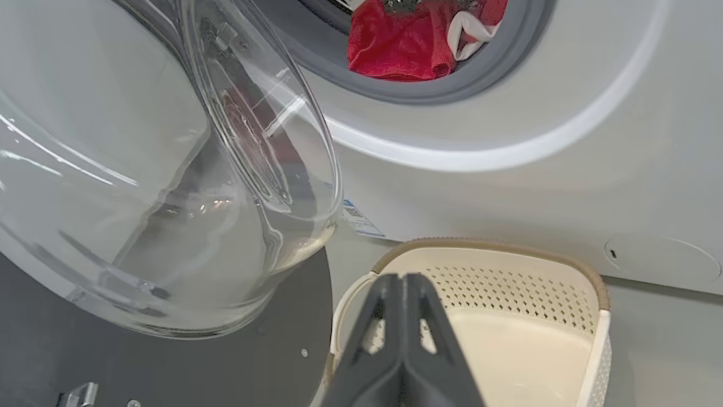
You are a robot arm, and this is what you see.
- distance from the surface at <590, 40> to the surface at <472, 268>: 29 centimetres
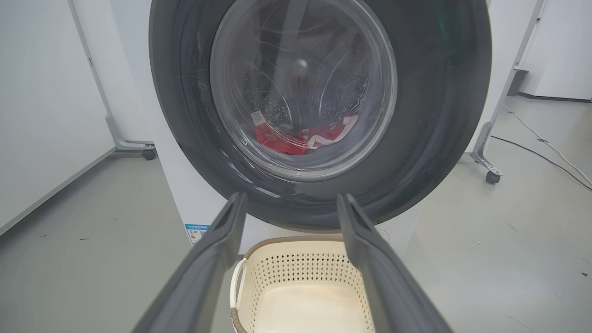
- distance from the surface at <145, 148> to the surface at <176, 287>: 130 centimetres
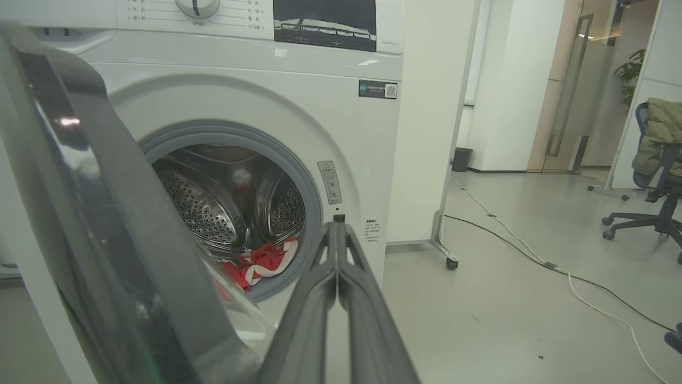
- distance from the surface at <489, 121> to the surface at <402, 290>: 273 centimetres
